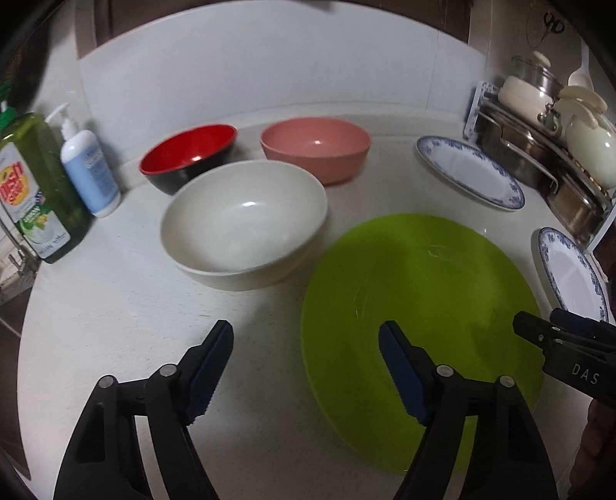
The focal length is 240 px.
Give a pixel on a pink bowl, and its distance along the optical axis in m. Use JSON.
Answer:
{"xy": [316, 148], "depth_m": 0.282}

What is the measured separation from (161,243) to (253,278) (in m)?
0.070

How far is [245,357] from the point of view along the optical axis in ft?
0.474

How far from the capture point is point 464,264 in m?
0.178

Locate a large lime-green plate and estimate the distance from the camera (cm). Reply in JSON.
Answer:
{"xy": [419, 307], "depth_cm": 16.0}

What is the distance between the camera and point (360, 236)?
7.24 inches

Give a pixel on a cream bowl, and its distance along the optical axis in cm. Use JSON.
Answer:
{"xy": [244, 227], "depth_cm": 21.6}

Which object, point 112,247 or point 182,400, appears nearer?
point 182,400

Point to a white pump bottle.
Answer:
[89, 165]

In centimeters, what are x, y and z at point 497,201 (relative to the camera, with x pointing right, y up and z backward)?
(26.9, 8.4, -24.3)

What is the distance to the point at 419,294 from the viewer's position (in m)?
0.166

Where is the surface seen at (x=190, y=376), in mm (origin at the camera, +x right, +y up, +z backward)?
(-39, -39, -68)

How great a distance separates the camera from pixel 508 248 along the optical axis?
203 millimetres

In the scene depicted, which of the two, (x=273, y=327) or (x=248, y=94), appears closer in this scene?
(x=273, y=327)

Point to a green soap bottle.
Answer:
(34, 184)

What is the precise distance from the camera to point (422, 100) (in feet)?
1.099

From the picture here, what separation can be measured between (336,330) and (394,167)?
0.834ft

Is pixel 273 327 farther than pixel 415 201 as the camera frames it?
No

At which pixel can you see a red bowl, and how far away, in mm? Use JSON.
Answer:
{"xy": [189, 155], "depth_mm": 258}

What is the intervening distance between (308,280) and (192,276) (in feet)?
0.285

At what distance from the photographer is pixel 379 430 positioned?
0.101 metres

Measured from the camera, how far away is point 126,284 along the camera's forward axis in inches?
7.01

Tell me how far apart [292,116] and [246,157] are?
9.2 cm
